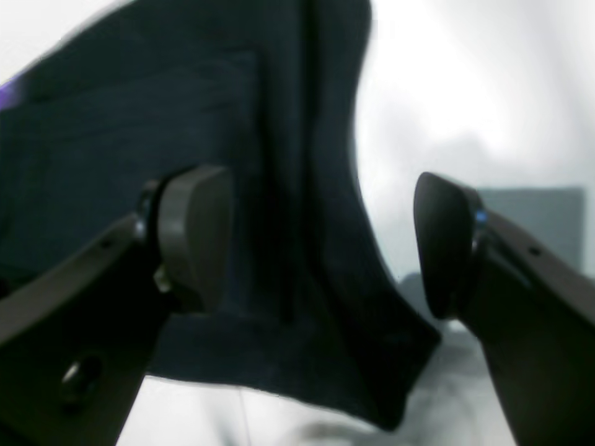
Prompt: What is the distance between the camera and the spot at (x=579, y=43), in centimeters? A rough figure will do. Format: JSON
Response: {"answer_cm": 10}

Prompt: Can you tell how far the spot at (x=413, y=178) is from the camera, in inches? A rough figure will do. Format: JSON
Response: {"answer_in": 5}

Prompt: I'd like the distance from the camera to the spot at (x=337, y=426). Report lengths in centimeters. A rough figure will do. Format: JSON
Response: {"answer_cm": 18}

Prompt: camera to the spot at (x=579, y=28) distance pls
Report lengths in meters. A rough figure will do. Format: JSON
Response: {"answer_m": 0.10}

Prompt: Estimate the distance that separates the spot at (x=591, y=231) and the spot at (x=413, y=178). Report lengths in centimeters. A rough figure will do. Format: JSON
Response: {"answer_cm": 6}

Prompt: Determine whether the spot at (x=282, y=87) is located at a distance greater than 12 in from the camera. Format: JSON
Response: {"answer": false}

